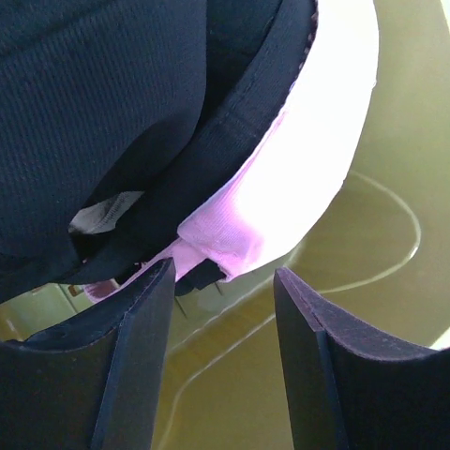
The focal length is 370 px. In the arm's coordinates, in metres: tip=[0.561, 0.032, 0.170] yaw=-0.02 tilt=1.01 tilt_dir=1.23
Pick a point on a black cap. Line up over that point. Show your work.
Black cap: at (41, 112)
Spot straight below the gripper: (209, 271)
Offset right in the picture ~ -0.068 m
Offset up in the picture ~ 0.034 m
Picture right, in the arm's axes = (cos(yaw), sin(yaw)) = (cos(-0.02), sin(-0.02)) = (1.000, -0.020)
Picture up, in the arm's axes = (-sin(yaw), cos(yaw)) = (0.020, 1.000)
Move = offset right * picture right + offset up * picture up = -0.068 * (1.000, -0.020) + 0.034 * (0.020, 1.000) = (-0.067, 0.035) m
Target = tip + move = (0.561, 0.032) + (-0.067, 0.035) = (0.494, 0.067) m
Distance to move = sqrt((-0.067)**2 + 0.035**2) = 0.076 m
Lined up before moving (within 0.02 m)? 0.076 >= 0.02, so no
